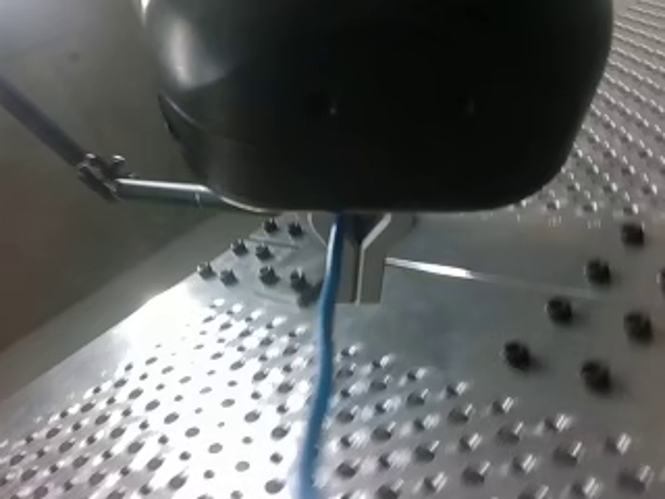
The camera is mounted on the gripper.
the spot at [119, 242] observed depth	2.264 meters
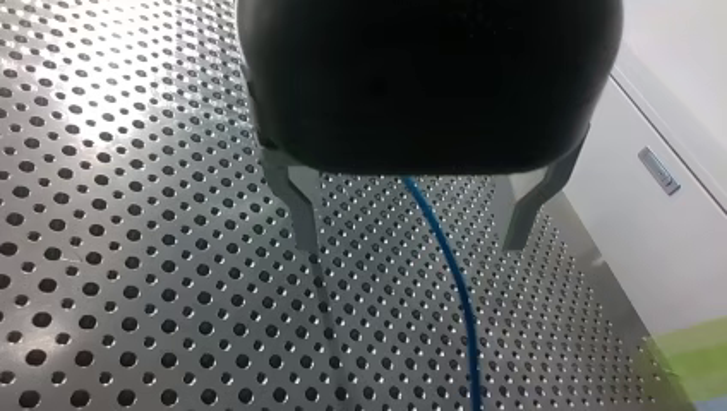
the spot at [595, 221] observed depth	1.142 meters
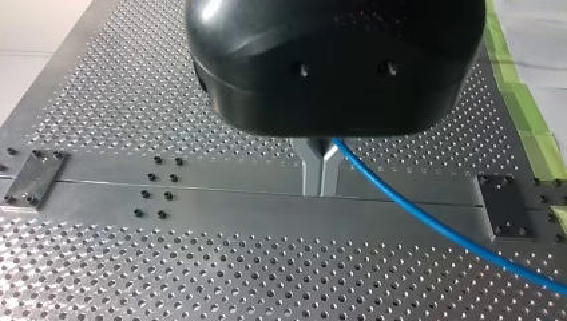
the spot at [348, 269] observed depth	0.476 meters
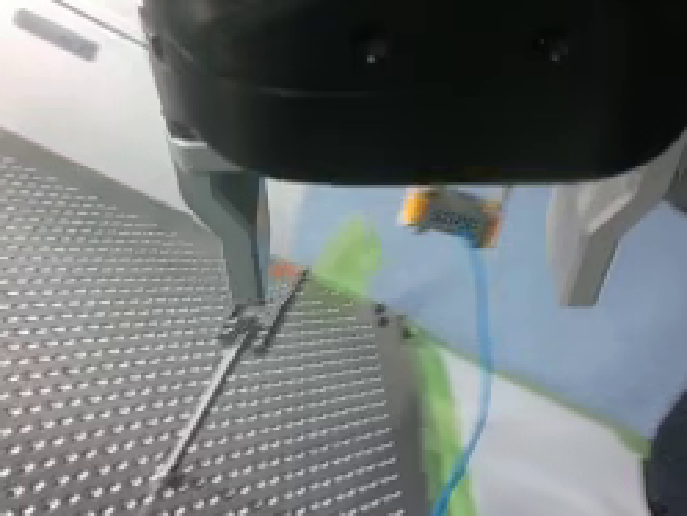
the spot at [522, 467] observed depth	0.782 meters
